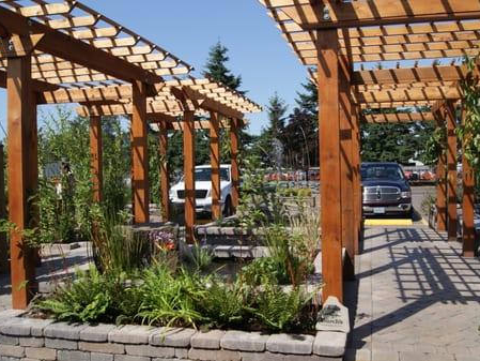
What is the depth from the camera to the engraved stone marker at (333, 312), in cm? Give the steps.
Edge pixels: (333, 296), (333, 331)
Physical size across the line of sight: about 28.7 cm
Size in pixels = 331 - 296 = 35 px
Focal length: about 520 px
Distance from the camera = focal length * physical size / size in pixels = 520 * 28.7 / 35 = 426.4 cm
